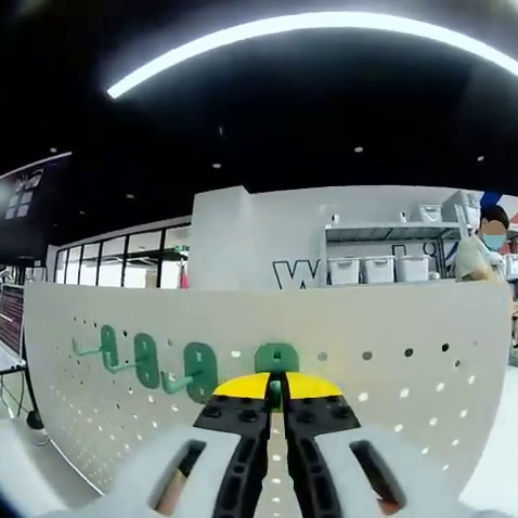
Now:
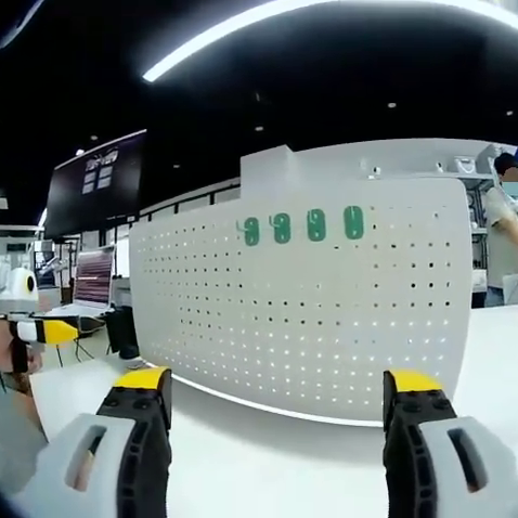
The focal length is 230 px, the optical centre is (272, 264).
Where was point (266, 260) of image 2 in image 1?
[131, 403]
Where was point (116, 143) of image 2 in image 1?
[42, 164]
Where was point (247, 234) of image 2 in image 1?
[105, 352]
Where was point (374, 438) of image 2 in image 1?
out of view
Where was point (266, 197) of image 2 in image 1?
[126, 296]
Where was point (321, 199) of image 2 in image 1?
[213, 325]
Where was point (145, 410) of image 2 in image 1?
on the gripper
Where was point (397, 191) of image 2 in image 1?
[391, 320]
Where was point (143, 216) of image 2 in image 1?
[95, 243]
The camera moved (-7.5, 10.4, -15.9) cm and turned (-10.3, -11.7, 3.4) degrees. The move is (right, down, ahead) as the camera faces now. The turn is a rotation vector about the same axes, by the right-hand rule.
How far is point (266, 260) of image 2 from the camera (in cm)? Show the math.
Match in image 1: (131, 403)
Lens distortion: too large to triangulate
Depth ≈ 34.7 cm
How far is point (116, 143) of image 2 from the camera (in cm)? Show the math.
Match in image 1: (42, 164)
Lens distortion: too large to triangulate
Depth ≈ 63.2 cm
